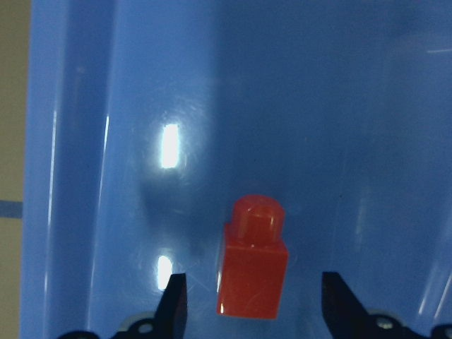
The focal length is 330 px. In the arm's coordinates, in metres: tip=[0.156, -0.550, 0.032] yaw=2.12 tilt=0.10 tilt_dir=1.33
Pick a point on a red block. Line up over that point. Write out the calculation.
Red block: at (253, 272)
Where the gripper would land: (251, 280)
Offset right in the image ≈ 0.000 m
Offset up in the image ≈ 0.004 m
Image right, in the arm's axes = (cos(yaw), sin(yaw)) = (cos(2.12), sin(2.12)) = (-0.522, 0.853)
Image up, in the arm's axes = (-sin(yaw), cos(yaw)) = (-0.853, -0.522)
Move = offset right · image right + offset up · image up = 0.000 · (-0.522, 0.853) + 0.004 · (-0.853, -0.522) = (-0.003, -0.002) m
New position = tip + move = (0.156, -0.550) + (-0.003, -0.002) = (0.153, -0.552) m
Distance to move = √((-0.003)² + (-0.002)²) = 0.004 m
Lined up to begin with (within 0.02 m)? 0.004 < 0.02, so yes
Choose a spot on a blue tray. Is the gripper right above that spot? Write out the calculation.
Blue tray: at (318, 106)
Where the gripper would land: (251, 280)
Offset right in the image ≈ 0.042 m
Offset up in the image ≈ 0.086 m
Image right, in the arm's axes = (cos(yaw), sin(yaw)) = (cos(2.12), sin(2.12)) = (-0.522, 0.853)
Image up, in the arm's axes = (-sin(yaw), cos(yaw)) = (-0.853, -0.522)
Move = offset right · image right + offset up · image up = 0.042 · (-0.522, 0.853) + 0.086 · (-0.853, -0.522) = (-0.095, -0.009) m
New position = tip + move = (0.156, -0.550) + (-0.095, -0.009) = (0.061, -0.559) m
Distance to move = √((-0.095)² + (-0.009)²) = 0.095 m
Lined up (within 0.02 m)? 0.095 ≥ 0.02, so no
